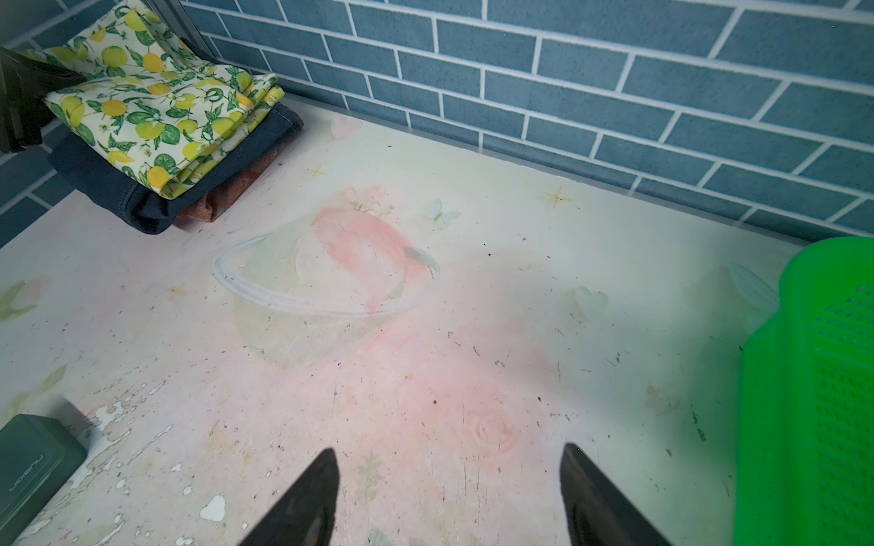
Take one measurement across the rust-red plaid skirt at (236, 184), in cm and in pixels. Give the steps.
Real size ≈ 19.0 cm
Opposite edges: (186, 226), (296, 137)
Size in the image = √((296 − 186)² + (226 − 137)²) = 141 px
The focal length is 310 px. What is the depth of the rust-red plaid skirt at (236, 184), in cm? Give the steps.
Depth = focal length × real size ÷ size in the image = 310 × 19.0 ÷ 141 = 41.8 cm
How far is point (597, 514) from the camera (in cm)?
6.7
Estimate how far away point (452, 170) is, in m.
0.420
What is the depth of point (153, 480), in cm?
27.0
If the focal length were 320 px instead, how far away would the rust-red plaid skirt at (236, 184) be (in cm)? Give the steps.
Depth = focal length × real size ÷ size in the image = 320 × 19.0 ÷ 141 = 43.1 cm
